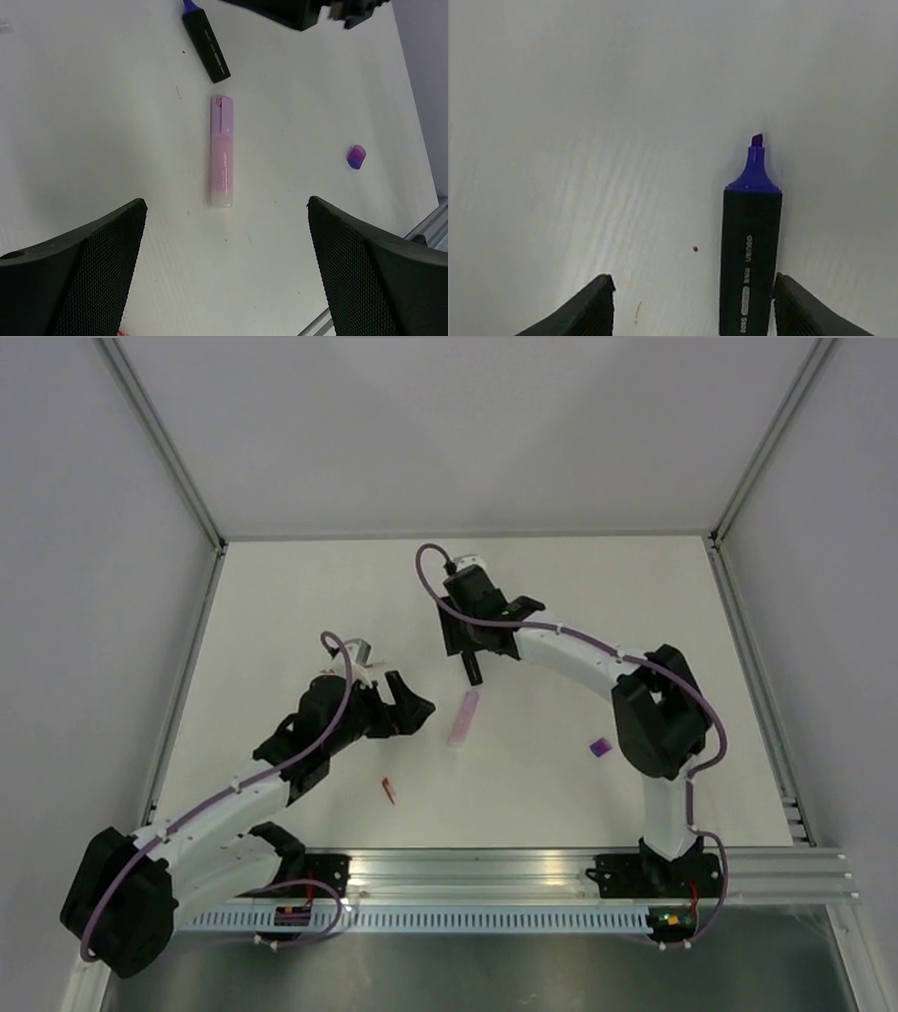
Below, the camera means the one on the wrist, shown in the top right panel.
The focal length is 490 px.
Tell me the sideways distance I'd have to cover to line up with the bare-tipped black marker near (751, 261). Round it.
From here, 3 cm right.
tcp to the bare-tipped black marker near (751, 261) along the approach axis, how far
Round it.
Roughly 5 cm ahead of the tips.
